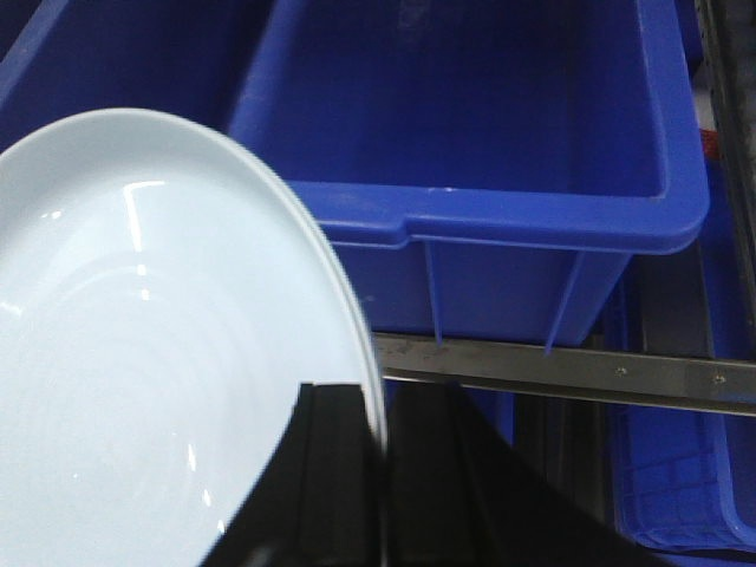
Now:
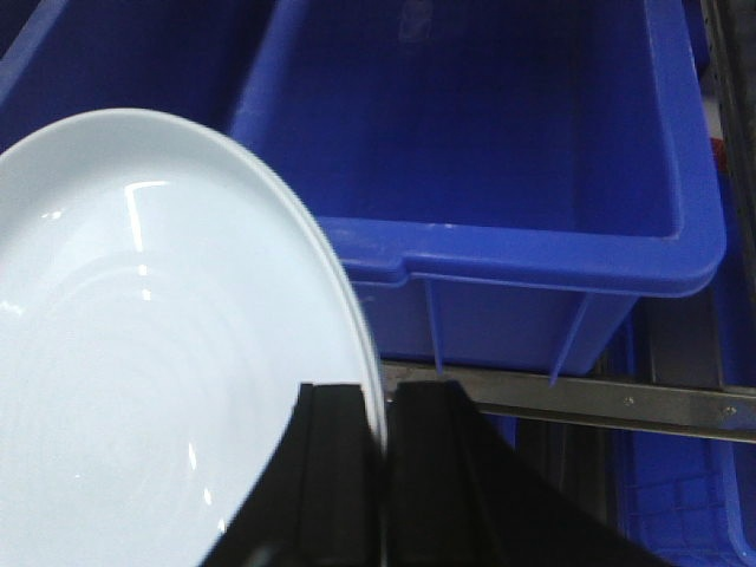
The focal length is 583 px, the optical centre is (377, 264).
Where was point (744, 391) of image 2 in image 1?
[733, 360]
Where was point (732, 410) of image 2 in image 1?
[724, 380]
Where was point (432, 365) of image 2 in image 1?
[432, 338]
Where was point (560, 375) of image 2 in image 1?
[555, 344]
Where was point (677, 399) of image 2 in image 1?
[668, 369]
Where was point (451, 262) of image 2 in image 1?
[451, 223]
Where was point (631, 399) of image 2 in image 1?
[623, 370]
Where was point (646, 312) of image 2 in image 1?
[638, 284]
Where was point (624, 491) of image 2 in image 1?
[619, 474]
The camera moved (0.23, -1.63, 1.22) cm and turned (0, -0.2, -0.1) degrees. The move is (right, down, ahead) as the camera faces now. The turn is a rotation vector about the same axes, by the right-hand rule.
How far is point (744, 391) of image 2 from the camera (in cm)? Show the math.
Match in image 1: (733, 360)
Lens distortion: small
With the camera's turn undone = (733, 360) rotated by (0, 0.2, 0.1) degrees = (736, 361)
Disparity in y = 361 − 391 = -30 px
Pixels from centre = 361 − 264 = 97 px
Depth = (focal length × move down − pixels from centre × move ahead) ÷ disparity = (583 × (-1.63) − 97 × 1.22) ÷ (-30) = (-950.29 − 118.34) ÷ (-30) = -1068.63 ÷ (-30) = 35.6 cm
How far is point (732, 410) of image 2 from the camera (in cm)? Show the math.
Match in image 1: (724, 380)
Lens distortion: small
With the camera's turn undone = (724, 380) rotated by (0, 0.2, 0.1) degrees = (727, 381)
Disparity in y = 381 − 410 = -29 px
Pixels from centre = 381 − 264 = 117 px
Depth = (focal length × move down − pixels from centre × move ahead) ÷ disparity = (583 × (-1.63) − 117 × 1.22) ÷ (-29) = (-950.29 − 142.74) ÷ (-29) = -1093.03 ÷ (-29) = 37.7 cm
